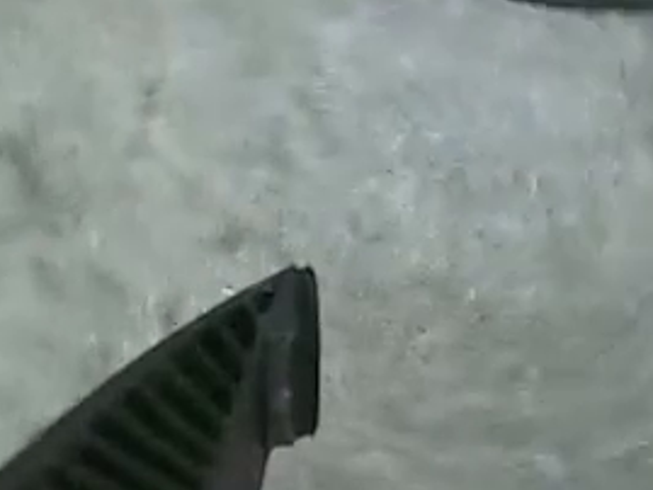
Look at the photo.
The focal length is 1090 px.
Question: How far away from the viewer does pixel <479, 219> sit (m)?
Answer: Close to 0.247 m.

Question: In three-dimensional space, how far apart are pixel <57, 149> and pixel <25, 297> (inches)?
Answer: About 1.4 in.

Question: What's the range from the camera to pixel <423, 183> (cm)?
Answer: Looks like 24.3 cm.

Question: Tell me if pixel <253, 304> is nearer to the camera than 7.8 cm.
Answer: no

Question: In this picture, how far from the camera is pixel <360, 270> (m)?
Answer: 0.251 m or so.

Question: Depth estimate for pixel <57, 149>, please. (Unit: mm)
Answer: Depth: 240 mm.

